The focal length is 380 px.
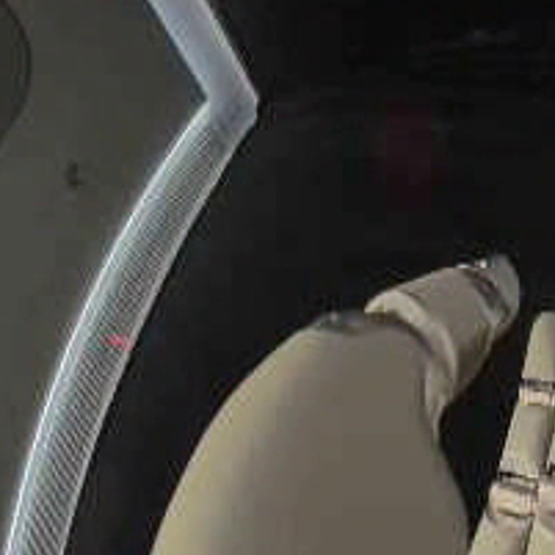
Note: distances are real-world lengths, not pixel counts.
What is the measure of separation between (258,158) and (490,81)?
0.968 metres

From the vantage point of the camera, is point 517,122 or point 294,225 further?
point 294,225

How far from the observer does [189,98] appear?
1.792 metres

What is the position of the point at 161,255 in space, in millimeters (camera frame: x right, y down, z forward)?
(-508, -91, 1686)

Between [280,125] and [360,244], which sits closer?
[360,244]

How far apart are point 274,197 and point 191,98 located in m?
0.713

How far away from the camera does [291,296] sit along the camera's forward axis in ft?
3.609

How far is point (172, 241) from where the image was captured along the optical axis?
171.8 centimetres

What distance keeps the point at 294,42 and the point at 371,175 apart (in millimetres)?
890

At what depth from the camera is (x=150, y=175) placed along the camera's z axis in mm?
1694

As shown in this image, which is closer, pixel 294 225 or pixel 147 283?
pixel 294 225

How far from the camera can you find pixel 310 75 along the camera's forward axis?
5.855 feet

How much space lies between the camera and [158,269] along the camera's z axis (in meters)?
1.673

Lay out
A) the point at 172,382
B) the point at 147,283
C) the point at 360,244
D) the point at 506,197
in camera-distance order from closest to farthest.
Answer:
the point at 506,197 < the point at 360,244 < the point at 172,382 < the point at 147,283

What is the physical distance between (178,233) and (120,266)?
0.925 ft

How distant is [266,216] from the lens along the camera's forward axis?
139.6cm

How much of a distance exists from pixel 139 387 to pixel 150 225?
55.0 cm

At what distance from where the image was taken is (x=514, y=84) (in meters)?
0.998

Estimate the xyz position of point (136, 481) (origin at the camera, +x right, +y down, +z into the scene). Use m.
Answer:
(-0.518, 0.508, 1.211)

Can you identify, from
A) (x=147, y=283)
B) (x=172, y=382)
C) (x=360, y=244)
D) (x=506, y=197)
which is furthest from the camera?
(x=147, y=283)

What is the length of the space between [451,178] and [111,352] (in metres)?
1.350

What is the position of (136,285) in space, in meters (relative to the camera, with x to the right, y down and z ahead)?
(-0.597, 0.004, 1.610)

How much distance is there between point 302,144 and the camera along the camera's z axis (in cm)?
151.3
